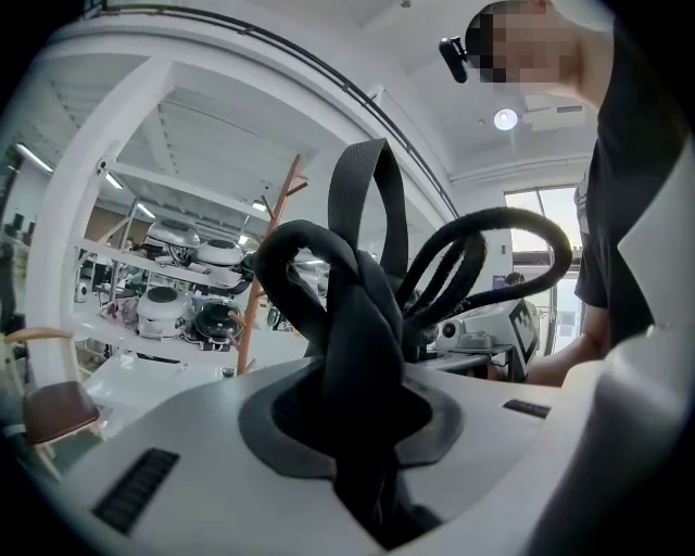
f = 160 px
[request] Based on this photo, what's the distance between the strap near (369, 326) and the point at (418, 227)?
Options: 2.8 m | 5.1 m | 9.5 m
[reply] 2.8 m
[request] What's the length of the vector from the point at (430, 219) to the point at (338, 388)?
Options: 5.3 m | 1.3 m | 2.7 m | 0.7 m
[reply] 2.7 m
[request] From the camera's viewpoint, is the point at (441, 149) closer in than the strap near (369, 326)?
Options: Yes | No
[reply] No
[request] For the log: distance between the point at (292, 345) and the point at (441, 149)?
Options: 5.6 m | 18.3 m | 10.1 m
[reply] 5.6 m
